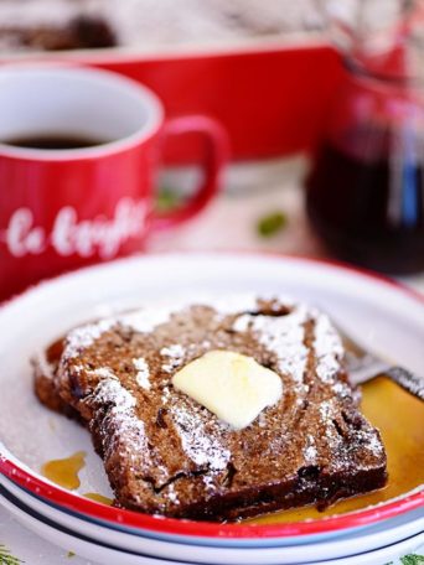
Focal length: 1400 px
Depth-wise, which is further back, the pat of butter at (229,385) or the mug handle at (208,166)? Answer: the mug handle
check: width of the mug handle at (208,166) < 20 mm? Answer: no
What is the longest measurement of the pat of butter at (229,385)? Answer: about 39 mm
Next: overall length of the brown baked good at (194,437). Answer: about 127 mm
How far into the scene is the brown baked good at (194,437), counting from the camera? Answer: about 500 mm
